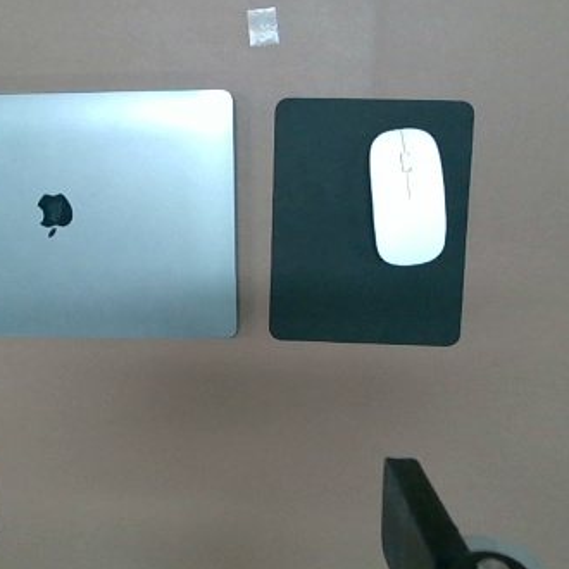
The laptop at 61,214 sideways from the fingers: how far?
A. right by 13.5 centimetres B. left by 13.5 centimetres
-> B
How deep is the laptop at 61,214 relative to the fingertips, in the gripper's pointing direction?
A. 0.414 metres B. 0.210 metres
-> A
